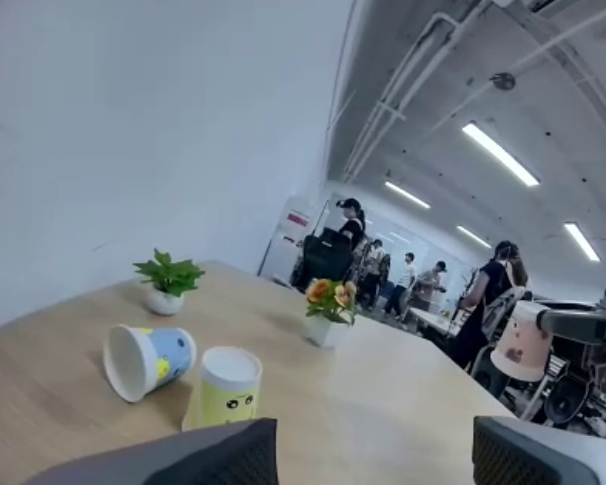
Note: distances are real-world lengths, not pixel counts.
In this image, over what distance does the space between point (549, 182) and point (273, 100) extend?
4.453 metres

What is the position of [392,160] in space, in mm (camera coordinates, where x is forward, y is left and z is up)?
(5204, -1957, 1990)

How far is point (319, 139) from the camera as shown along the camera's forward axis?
2544 millimetres

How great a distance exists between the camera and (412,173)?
5.165 metres

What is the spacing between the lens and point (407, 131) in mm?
4058

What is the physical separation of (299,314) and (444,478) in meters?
0.543

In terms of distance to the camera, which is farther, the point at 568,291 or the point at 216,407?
the point at 568,291

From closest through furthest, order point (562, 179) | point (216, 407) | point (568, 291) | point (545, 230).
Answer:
1. point (216, 407)
2. point (562, 179)
3. point (568, 291)
4. point (545, 230)

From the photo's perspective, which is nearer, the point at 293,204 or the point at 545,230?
the point at 293,204

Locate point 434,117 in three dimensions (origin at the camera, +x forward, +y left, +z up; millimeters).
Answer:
(3351, -1954, 2181)

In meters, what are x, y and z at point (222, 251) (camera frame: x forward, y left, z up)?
(1.198, 0.396, -0.037)

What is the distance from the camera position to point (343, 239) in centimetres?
219.3

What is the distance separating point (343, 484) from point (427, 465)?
0.435 feet

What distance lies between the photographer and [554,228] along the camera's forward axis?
124.25 inches

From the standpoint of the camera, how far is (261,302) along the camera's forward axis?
2.123 feet

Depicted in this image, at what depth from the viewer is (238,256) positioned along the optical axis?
58.81 inches

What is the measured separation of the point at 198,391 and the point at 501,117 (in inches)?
161.16

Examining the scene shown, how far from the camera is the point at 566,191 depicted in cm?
238.6

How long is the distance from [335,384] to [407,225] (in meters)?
5.299

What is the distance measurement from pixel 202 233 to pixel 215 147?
31.4 centimetres

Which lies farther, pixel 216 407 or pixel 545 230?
pixel 545 230

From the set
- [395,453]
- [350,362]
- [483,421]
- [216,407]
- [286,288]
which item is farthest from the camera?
[286,288]

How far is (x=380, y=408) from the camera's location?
296 millimetres
